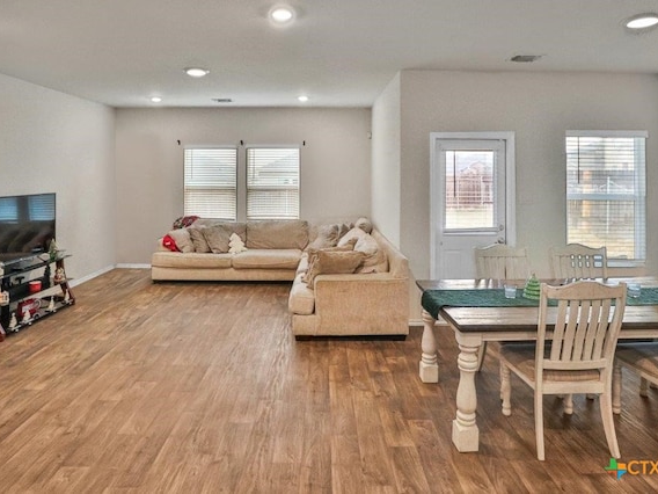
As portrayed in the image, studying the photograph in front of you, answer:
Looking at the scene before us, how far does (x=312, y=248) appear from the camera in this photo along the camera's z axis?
8021mm

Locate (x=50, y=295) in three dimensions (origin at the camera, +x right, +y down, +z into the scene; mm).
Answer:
(-3327, 574, 6825)

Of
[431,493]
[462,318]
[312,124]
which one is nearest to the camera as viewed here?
[431,493]

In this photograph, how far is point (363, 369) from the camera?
169 inches

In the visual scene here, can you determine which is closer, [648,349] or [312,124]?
[648,349]

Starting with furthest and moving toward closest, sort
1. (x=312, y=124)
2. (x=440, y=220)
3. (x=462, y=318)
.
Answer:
(x=312, y=124)
(x=440, y=220)
(x=462, y=318)

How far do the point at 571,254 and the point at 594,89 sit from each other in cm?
212

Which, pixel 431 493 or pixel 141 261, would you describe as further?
pixel 141 261

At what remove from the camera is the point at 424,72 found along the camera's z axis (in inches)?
213

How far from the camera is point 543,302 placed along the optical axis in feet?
8.96

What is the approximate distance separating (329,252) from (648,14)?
3.09 meters

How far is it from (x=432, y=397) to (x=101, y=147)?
6.81 meters

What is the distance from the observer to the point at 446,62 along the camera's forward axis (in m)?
5.08

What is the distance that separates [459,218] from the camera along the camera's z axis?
5512 millimetres

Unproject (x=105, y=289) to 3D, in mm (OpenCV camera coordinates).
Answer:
(-2932, 556, 7501)

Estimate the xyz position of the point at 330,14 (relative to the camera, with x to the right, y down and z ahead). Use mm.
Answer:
(12, -1539, 3750)

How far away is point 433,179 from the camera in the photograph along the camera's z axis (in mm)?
5447

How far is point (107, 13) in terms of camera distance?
3.80m

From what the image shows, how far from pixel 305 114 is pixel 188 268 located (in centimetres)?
305

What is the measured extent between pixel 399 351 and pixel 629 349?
1.88 m

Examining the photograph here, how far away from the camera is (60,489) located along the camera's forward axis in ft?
8.39

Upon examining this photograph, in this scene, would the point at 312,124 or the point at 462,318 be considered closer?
the point at 462,318

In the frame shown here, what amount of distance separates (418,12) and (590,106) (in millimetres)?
2688
